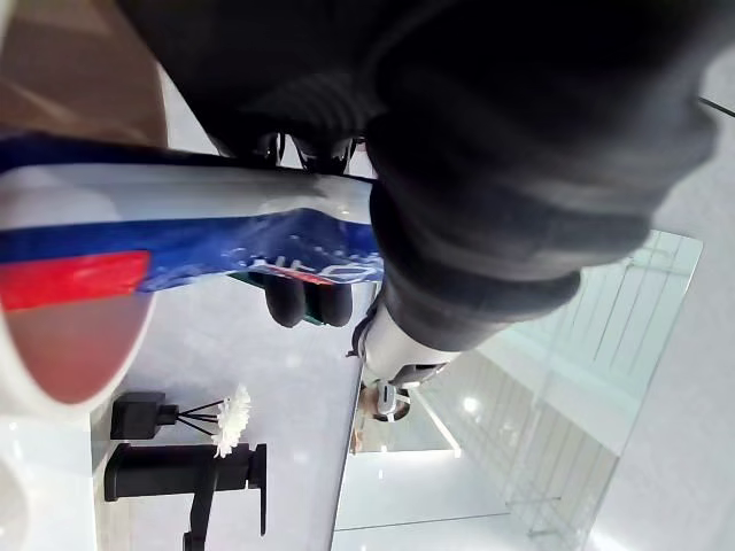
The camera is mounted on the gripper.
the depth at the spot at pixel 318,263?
Roughly 10.7 cm
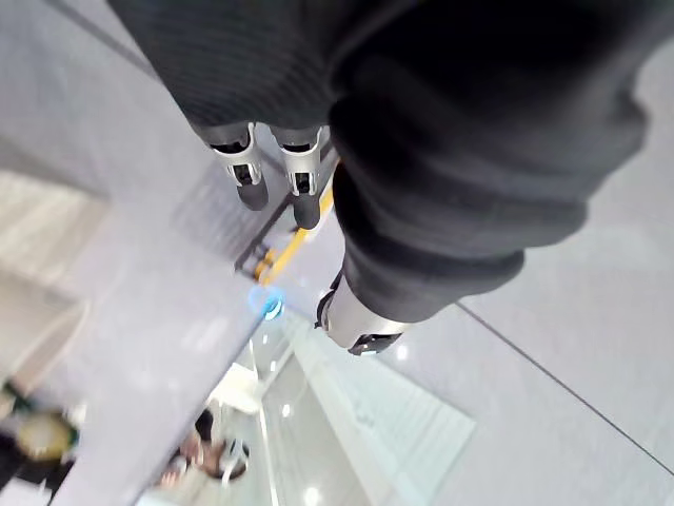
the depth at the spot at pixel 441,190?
Roughly 6.6 cm
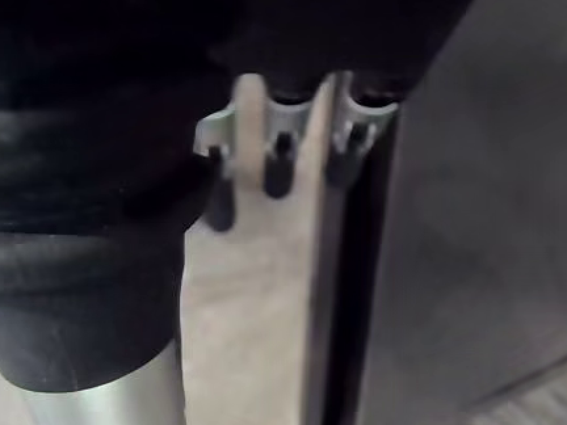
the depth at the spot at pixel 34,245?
Roughly 5.5 cm
